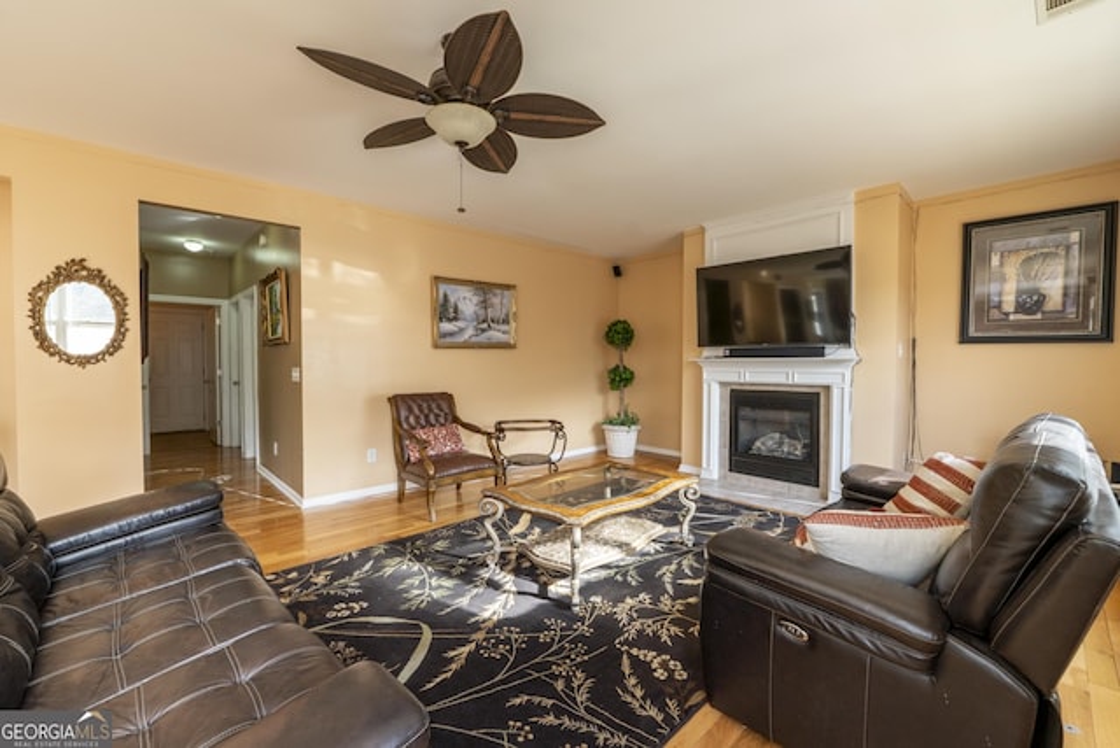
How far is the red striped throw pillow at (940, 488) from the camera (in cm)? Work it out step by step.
Endpoints: (884, 509), (984, 463)
Actual span ≈ 39.8 cm
Apparent span = √((984 - 884)² + (509 - 463)²) = 110 px
Focal length ≈ 480 px
Depth = focal length × actual span / apparent span = 480 × 39.8 / 110 = 173.7 cm
